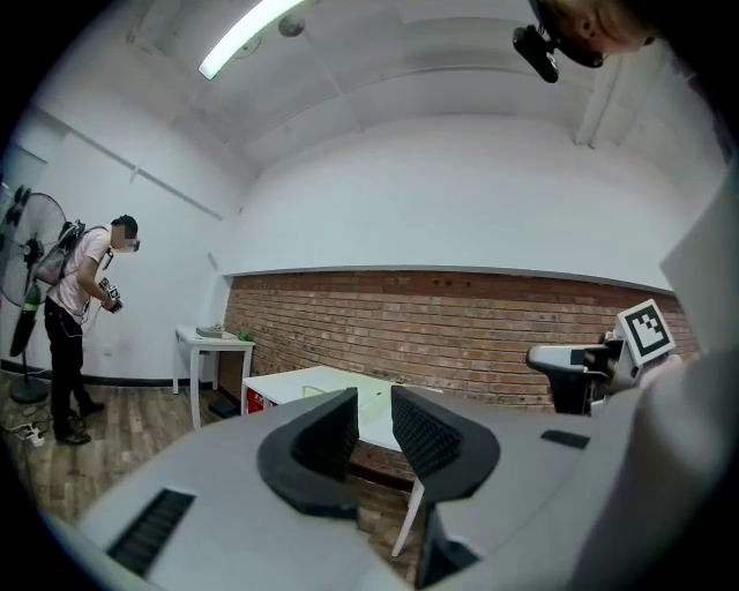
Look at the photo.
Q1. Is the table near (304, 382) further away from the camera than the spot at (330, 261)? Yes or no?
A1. no

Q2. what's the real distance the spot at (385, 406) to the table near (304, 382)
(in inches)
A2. ~15.8 in

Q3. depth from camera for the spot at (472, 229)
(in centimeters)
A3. Maybe 85.4 cm.

